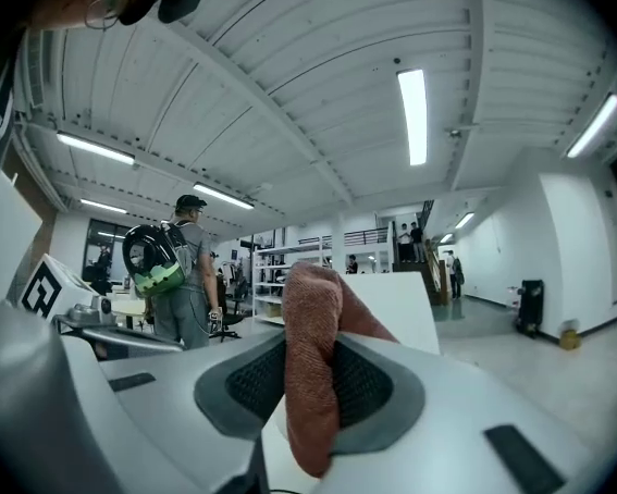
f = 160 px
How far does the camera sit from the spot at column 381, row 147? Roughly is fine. 202 cm
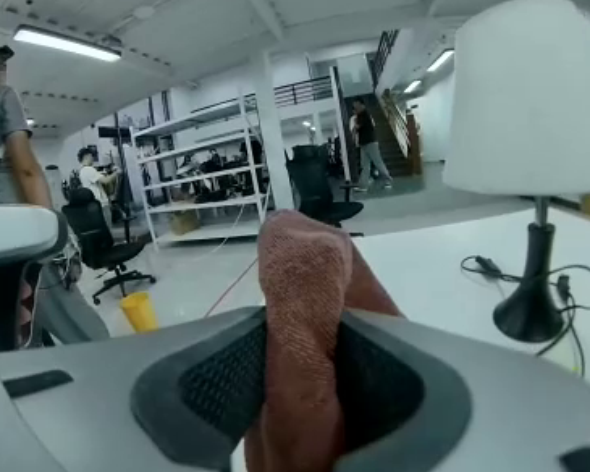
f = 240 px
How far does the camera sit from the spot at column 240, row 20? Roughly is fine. 226 cm
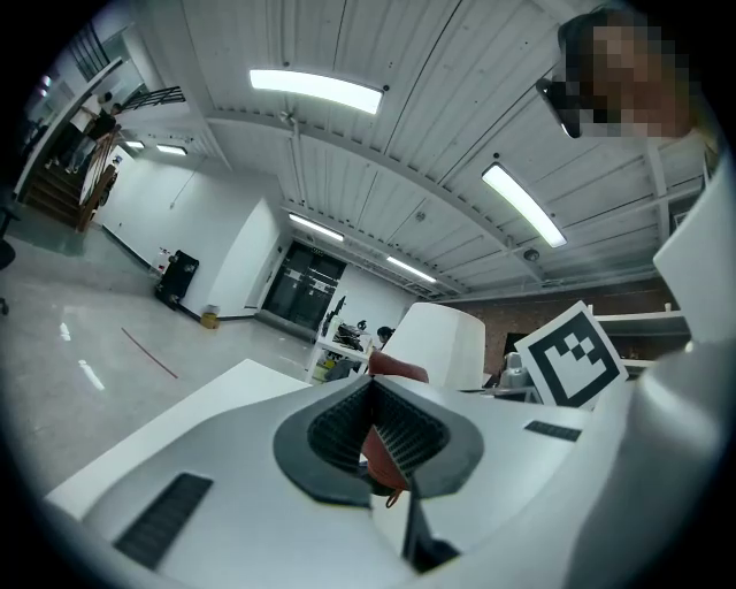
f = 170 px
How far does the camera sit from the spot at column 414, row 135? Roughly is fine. 134 cm
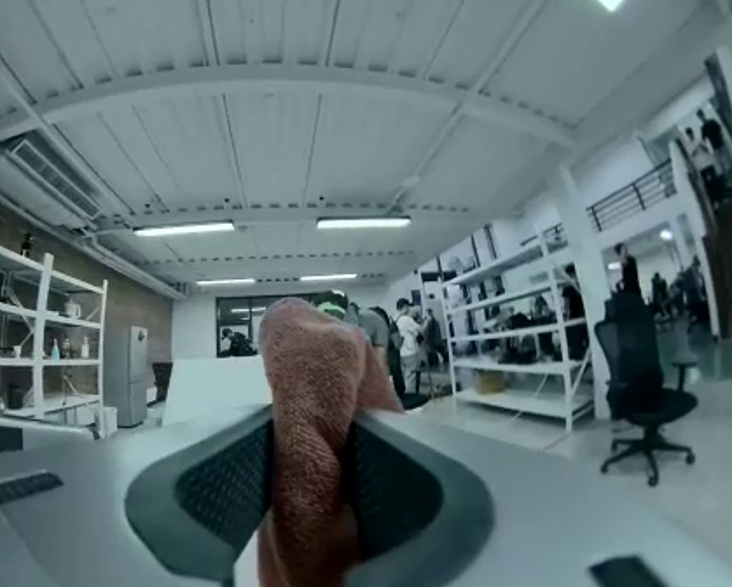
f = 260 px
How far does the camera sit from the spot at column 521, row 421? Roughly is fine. 273 cm
